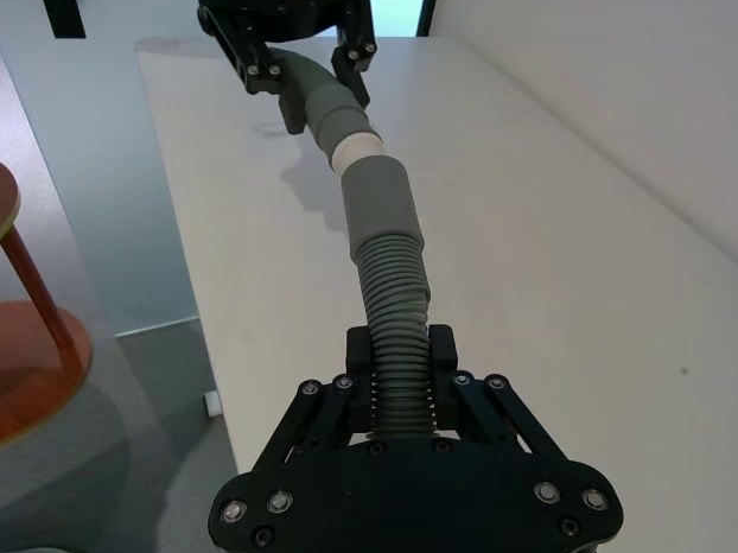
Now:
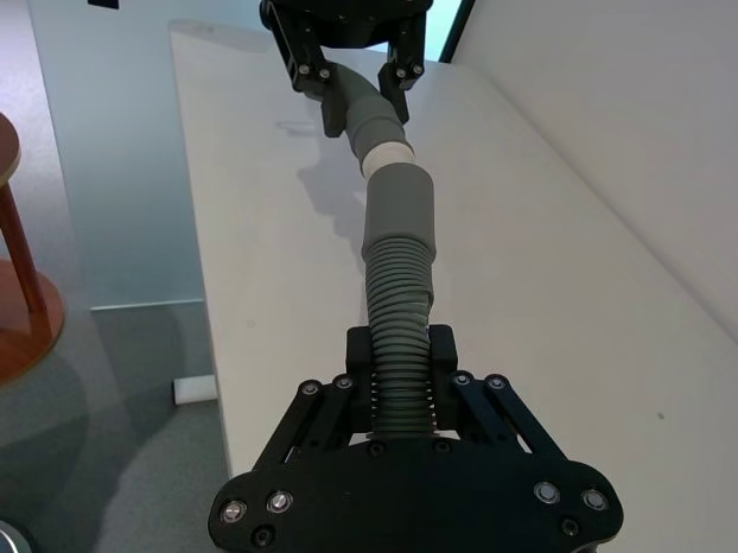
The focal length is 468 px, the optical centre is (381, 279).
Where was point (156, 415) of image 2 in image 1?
[192, 430]
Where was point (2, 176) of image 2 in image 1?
[6, 221]
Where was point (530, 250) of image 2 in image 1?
[529, 218]
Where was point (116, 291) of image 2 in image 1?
[136, 315]
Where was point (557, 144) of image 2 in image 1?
[546, 102]
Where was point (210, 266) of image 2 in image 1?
[201, 284]
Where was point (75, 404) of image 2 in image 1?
[114, 429]
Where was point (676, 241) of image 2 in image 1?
[682, 184]
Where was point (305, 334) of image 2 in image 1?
[303, 339]
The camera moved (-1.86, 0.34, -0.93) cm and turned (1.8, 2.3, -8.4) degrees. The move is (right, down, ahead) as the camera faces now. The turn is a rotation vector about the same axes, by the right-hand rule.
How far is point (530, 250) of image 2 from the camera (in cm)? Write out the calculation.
Same point in image 1: (529, 218)
Lens distortion: small
Corrected for the turn = (529, 218) rotated by (-1.8, -2.3, 8.4) degrees = (514, 254)
Disparity in x = 514 − 530 = -16 px
Pixels from centre = 514 − 381 = 133 px
Depth = (focal length × move right − pixels from centre × move ahead) ÷ disparity = (468 × (-1.86) − 133 × (-0.93)) ÷ (-16) = (-870.48 − (-123.69)) ÷ (-16) = -746.79 ÷ (-16) = 46.7 cm
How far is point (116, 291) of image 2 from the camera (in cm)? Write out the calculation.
Same point in image 1: (136, 315)
Lens distortion: small
Corrected for the turn = (136, 315) rotated by (-1.8, -2.3, 8.4) degrees = (107, 292)
Disparity in x = 107 − 116 = -9 px, too small to triangulate
Estimated depth ≈ 131.5 cm
